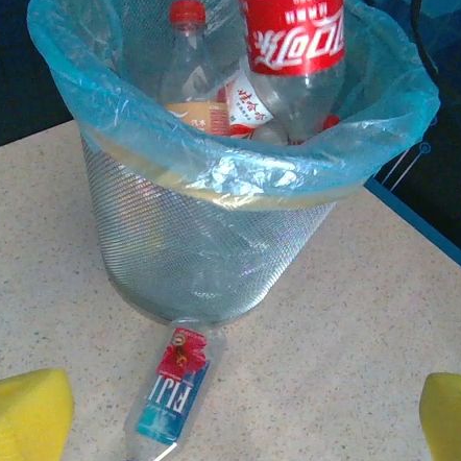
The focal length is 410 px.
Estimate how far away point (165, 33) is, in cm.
37.0
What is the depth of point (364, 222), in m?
0.608
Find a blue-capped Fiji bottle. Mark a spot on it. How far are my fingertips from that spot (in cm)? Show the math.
Where the fingertips would meet: pixel (244, 393), depth ≈ 9.3 cm
Blue-capped Fiji bottle: pixel (161, 417), depth ≈ 34.2 cm
Forward = object depth - fingertip depth = 34.2 - 9.3 = 24.9 cm
Right of the fingertips ≈ -6.7 cm
Down from the fingertips ≈ 11.2 cm
Straight-line distance = √(forward² + right² + down²) = √(24.9² + (-6.7)² + 11.2²) = 28.1 cm
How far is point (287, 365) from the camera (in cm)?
45.2
